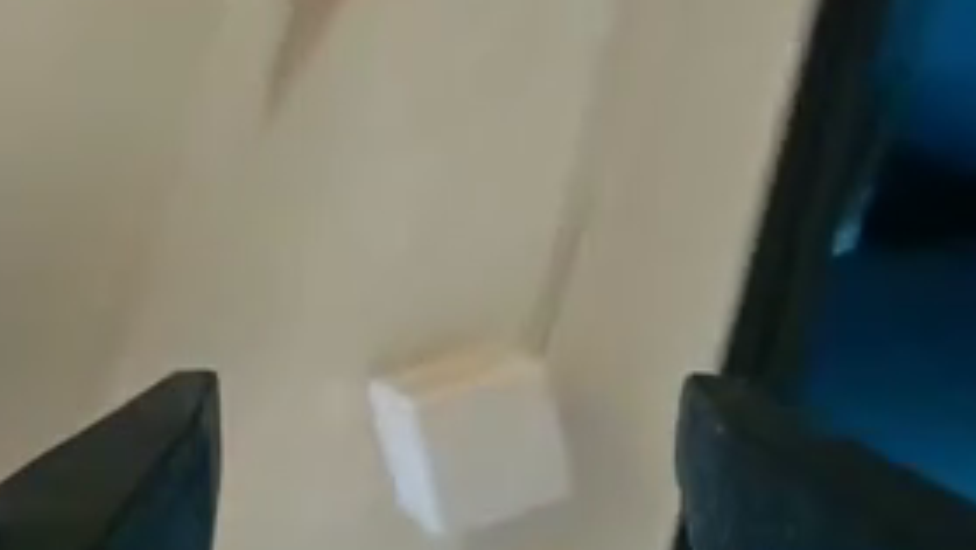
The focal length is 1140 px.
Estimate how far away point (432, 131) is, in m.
0.26
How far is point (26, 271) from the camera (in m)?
0.23
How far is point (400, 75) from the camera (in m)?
0.26
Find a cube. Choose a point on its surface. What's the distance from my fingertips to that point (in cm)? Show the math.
Where the fingertips would meet: at (470, 433), depth ≈ 11.0 cm
Cube: at (467, 446), depth ≈ 24.5 cm
Forward = object depth - fingertip depth = 24.5 - 11.0 = 13.5 cm
Right of the fingertips ≈ 1.2 cm
Down from the fingertips ≈ 2.7 cm
Total distance = sqrt(forward^2 + right^2 + down^2) = sqrt(13.5^2 + 1.2^2 + 2.7^2) = 13.8 cm
